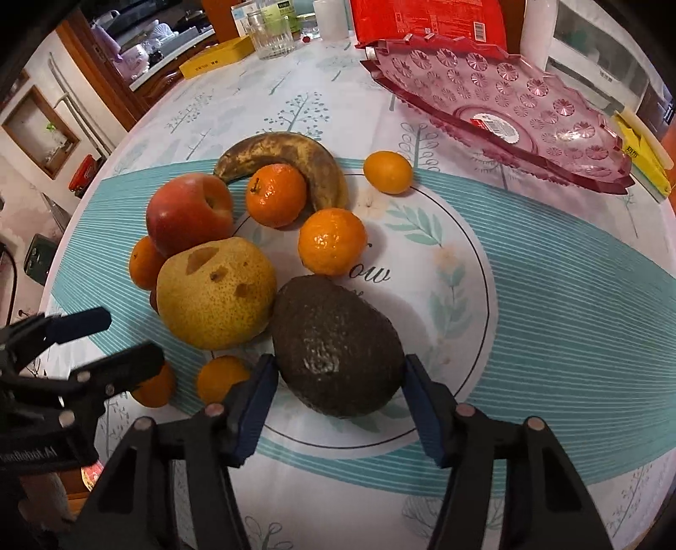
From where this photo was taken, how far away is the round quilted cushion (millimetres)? not in view
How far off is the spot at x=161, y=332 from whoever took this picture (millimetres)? 170 mm
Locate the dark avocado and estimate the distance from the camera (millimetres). x=335, y=345, 102 mm
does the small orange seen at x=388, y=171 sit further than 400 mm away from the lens no
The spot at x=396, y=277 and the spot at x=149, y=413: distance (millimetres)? 217 mm
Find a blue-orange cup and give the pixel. no blue-orange cup in this image
